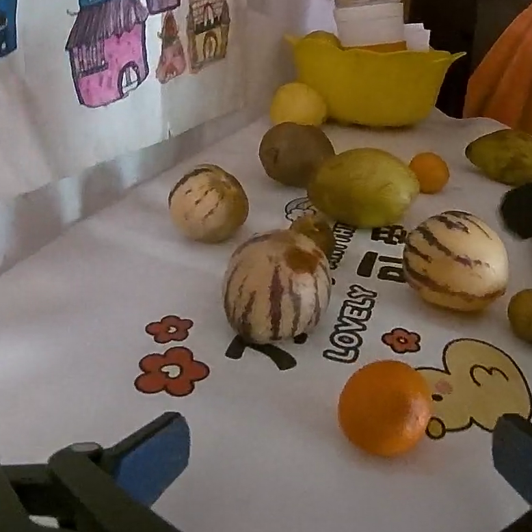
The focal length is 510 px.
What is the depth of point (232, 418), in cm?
18.5
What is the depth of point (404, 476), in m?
0.17
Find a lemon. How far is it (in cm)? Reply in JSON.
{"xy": [295, 104], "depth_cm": 51.3}
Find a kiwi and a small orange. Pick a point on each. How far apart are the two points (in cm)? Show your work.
Kiwi: at (292, 150), depth: about 37.0 cm
Small orange: at (387, 396), depth: about 16.4 cm
Offset across the image: about 15.1 cm
Depth offset = 37.0 - 16.4 = 20.6 cm
Distance = sqrt(offset across the image^2 + depth offset^2) = sqrt(15.1^2 + 20.6^2) = 25.5 cm
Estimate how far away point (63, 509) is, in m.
0.08
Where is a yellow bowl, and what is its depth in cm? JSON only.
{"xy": [368, 88], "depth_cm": 52.6}
